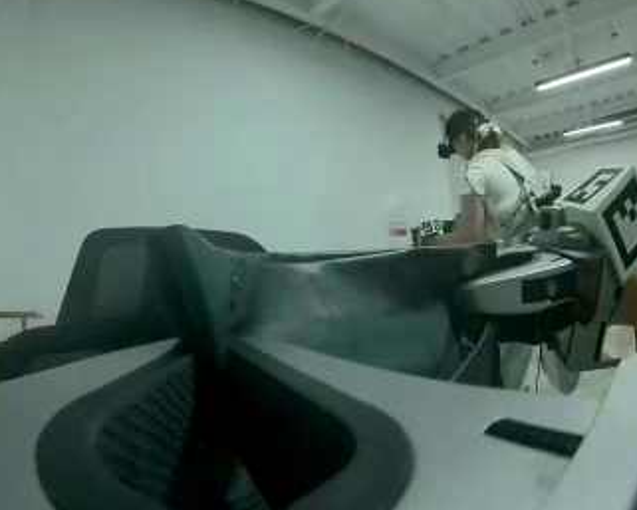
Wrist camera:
Prompt: Of the two, point 231,4 and point 106,6, which one is farther back?
Response: point 231,4

Prompt: Determine whether point 54,50 is positioned at a distance of less than 2 meters from the camera.
Response: yes

Prompt: Camera distance of point 36,255?
Response: 1.02 meters

Prompt: Estimate how far from the lens point 346,159 is.
Response: 2.42 meters

Prompt: Tell me the distance from the viewpoint to point 225,58.
Response: 1.62 meters

Prompt: Let me know the depth of point 389,223.
Response: 2.85 meters

